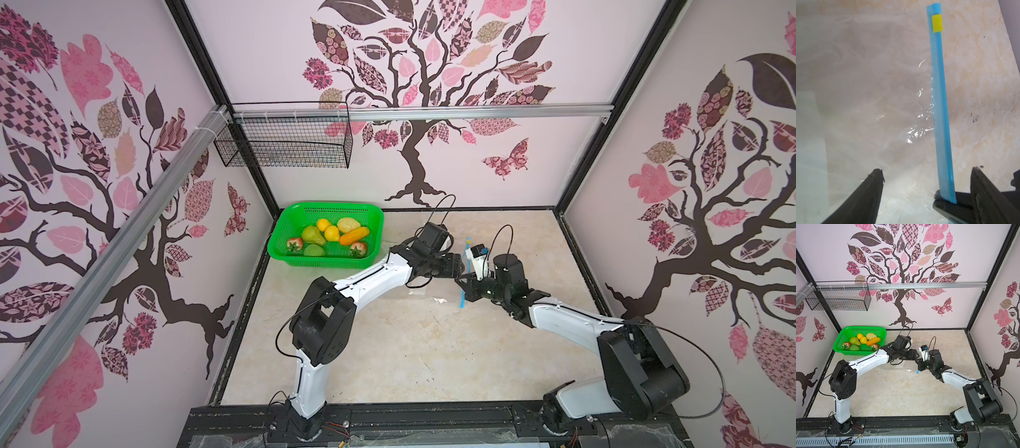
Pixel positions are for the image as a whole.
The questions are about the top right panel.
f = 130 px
The range from the camera to the yellow slider @ (937, 23) is 4.8in.
The left/right displacement of the yellow slider @ (937, 23) relative to the tool tip is 0.5in right.
Per the wrist feed, pointing the jaws at the yellow slider @ (937, 23) needs a move up.
